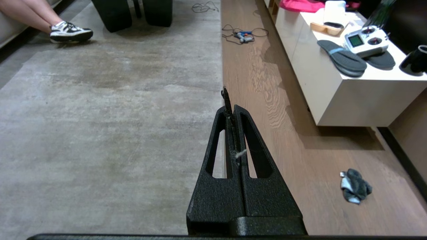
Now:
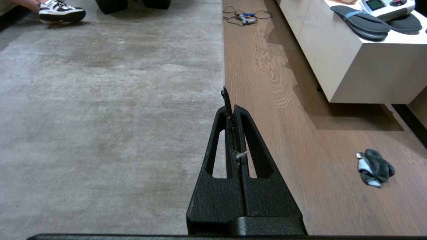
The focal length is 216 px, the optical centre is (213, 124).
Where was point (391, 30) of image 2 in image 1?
[368, 67]
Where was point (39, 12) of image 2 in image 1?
[50, 33]
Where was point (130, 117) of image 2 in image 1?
[137, 138]
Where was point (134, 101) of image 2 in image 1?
[141, 122]
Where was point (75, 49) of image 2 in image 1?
[84, 70]
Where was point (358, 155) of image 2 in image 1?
[341, 174]
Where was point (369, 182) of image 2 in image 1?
[350, 199]
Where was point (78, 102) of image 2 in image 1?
[90, 123]
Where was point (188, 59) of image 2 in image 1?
[189, 80]
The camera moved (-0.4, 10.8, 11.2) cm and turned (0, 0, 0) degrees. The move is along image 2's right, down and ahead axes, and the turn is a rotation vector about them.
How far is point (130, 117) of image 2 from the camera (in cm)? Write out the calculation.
Same point in image 1: (137, 138)
Lens distortion: small
Corrected for the turn = (137, 138) rotated by (0, 0, 0) degrees = (137, 138)
Parallax in y = 138 − 117 = 21 px
Pixels from centre = 138 − 124 = 14 px
Depth = (focal length × move down − pixels from centre × move ahead) ÷ parallax = (216 × 10.8 − 14 × 11.2) ÷ 21 = (2332.8 − 156.8) ÷ 21 = 2176 ÷ 21 = 103.6 cm
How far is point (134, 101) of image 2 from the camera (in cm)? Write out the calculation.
Same point in image 1: (141, 122)
Lens distortion: small
Corrected for the turn = (141, 122) rotated by (0, 0, 0) degrees = (141, 122)
Parallax in y = 122 − 101 = 21 px
Pixels from centre = 122 − 124 = -2 px
Depth = (focal length × move down − pixels from centre × move ahead) ÷ parallax = (216 × 10.8 − (-2) × 11.2) ÷ 21 = (2332.8 − (-22.4)) ÷ 21 = 2355.2 ÷ 21 = 112.2 cm
